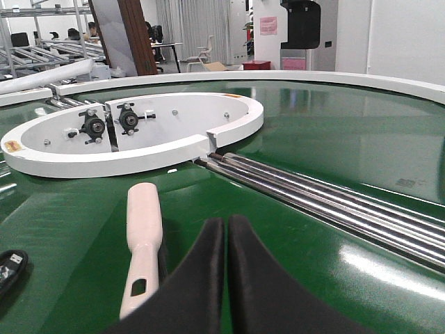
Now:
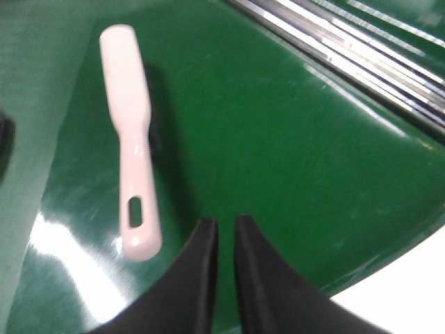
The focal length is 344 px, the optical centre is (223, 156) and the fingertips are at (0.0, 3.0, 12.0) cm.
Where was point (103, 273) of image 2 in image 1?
out of view
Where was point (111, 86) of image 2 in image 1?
[131, 219]
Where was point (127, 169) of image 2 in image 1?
[136, 264]
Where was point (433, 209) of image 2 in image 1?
out of view
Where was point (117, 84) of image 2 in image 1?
[137, 217]
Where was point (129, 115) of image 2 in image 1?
[144, 234]
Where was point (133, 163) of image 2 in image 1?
[142, 260]
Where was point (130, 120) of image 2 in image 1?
[144, 237]
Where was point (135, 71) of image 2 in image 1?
[153, 208]
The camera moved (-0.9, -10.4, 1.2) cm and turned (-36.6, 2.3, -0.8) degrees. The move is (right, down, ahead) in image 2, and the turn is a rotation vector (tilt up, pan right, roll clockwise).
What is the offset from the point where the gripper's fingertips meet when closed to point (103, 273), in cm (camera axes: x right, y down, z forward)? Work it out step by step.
Same point in image 1: out of view, so can't triangulate
Estimated depth ~ 29.3 cm
Right of the camera = (x - centre x) * depth / focal length = (103 - 223) * 29.3 / 344 = -10.2 cm
Down from the camera = (y - centre y) * depth / focal length = (273 - 156) * 29.3 / 344 = 10.0 cm
From the fingertips = (right, down, depth) - fingertips = (-10.2, 10.0, 29.3) - (0.0, 3.0, 12.0) = (-10.2, 7.0, 17.3) cm
If I closed now, would that point be between the fingertips? no
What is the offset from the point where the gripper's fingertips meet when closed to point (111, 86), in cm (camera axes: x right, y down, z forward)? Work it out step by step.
Same point in image 1: (131, 219)
Lens distortion: small
Without the rotation = (131, 219) rotated by (36.6, -2.3, 0.8) degrees = (106, -16)
Parallax in y = -16 - 86 = -102 px
Pixels from centre = -16 - 156 = -172 px
Depth = (focal length * move down - pixels from centre * move ahead) / parallax = (344 * (-10.4) - (-172) * 1.2) / (-102) = (-3577.6 - (-206.4)) / (-102) = -3371.2 / (-102) = 33.1 cm
Right of the camera = (x - centre x) * depth / focal length = (111 - 223) * 33.1 / 344 = -10.8 cm
Down from the camera = (y - centre y) * depth / focal length = (86 - 156) * 33.1 / 344 = -6.7 cm
From the fingertips = (right, down, depth) - fingertips = (-10.8, -6.7, 33.1) - (0.0, 3.0, 12.0) = (-10.8, -9.7, 21.1) cm
If I closed now, would that point be between the fingertips? no
